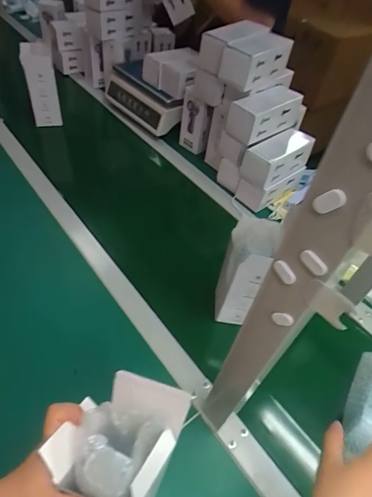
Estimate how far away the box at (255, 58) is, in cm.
73.7
